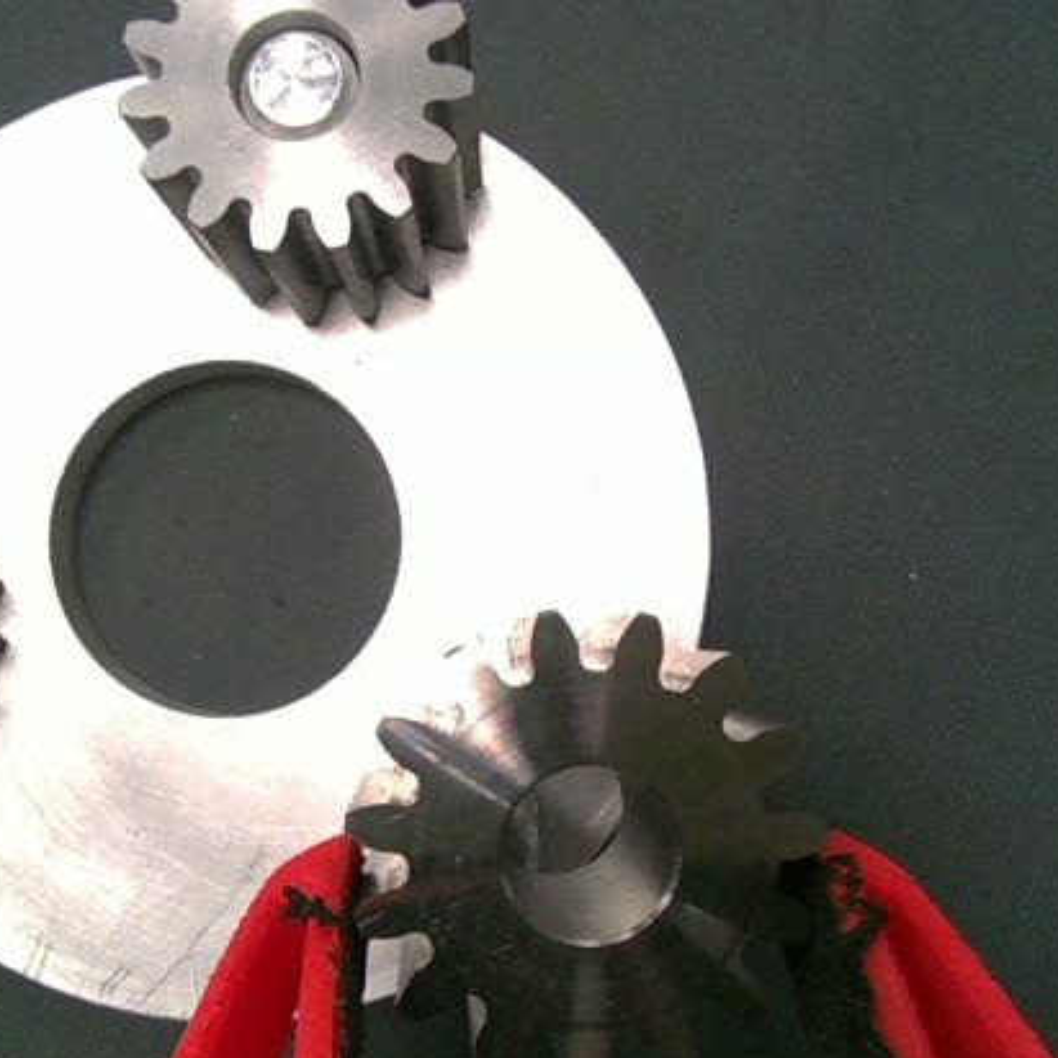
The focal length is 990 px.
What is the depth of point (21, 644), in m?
0.145
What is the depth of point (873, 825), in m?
0.149
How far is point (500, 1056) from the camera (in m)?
0.084
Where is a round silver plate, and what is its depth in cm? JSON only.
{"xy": [96, 830], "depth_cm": 14.4}
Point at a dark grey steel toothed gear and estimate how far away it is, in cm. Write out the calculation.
Position in the image: (575, 817)
Edges: (420, 1008), (745, 696)
Span in pixels = √((745 − 420)² + (1008 − 696)²) = 451 px
True span ≈ 3.9 cm
Distance from the camera = focal length × true span / span in pixels = 990 × 3.9 / 451 = 8.6 cm
